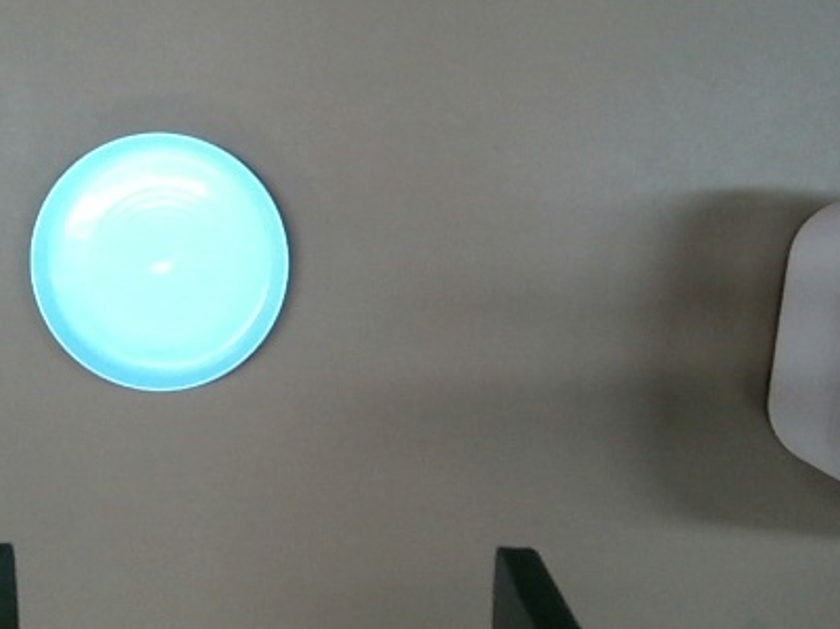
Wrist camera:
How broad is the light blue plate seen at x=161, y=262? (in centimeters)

Around 18.7 centimeters

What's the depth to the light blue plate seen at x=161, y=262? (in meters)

Around 0.594 meters

